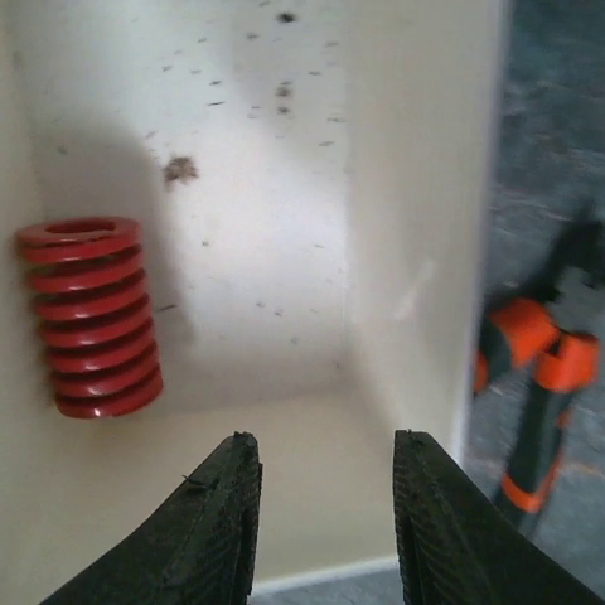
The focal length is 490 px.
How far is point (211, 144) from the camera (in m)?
0.146
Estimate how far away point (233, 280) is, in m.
0.162
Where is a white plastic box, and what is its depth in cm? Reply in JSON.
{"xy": [318, 255], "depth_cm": 16.5}
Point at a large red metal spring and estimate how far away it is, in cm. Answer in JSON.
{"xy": [91, 305], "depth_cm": 12.5}
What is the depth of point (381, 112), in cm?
13.5
